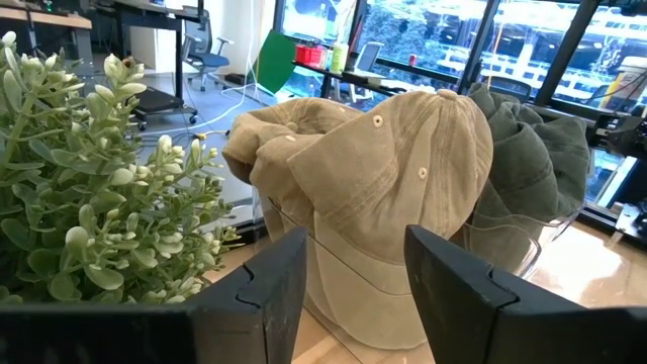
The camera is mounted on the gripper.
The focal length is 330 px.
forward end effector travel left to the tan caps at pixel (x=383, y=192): 5 in
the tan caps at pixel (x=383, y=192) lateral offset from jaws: Right by 1 in
